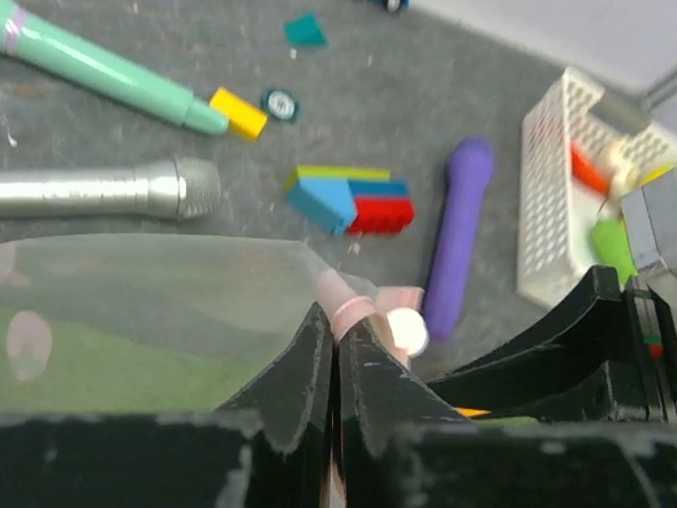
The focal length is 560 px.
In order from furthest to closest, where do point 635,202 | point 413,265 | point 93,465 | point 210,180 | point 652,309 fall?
1. point 413,265
2. point 210,180
3. point 652,309
4. point 635,202
5. point 93,465

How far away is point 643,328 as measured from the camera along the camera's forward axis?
218 mm

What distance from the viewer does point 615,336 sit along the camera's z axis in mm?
234

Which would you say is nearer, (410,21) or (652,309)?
(652,309)

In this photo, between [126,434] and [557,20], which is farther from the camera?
[557,20]

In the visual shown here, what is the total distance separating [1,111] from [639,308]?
0.44 metres

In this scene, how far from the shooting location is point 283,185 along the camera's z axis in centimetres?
50.4

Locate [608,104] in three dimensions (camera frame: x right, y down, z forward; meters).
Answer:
(0.335, -0.185, 0.687)

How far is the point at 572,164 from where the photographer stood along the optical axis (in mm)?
693

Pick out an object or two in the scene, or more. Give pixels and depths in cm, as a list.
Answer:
- zipper (354, 309): 13.4 cm

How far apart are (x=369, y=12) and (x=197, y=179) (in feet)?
1.24

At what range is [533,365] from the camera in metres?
0.26

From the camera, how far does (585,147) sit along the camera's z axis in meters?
0.73

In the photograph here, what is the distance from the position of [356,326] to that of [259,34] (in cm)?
51.5

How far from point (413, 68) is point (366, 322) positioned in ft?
1.95

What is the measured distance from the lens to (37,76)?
17.41 inches

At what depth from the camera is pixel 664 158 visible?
2.343 feet

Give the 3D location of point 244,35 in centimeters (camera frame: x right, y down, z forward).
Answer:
(-9.5, -22.0, 56.4)
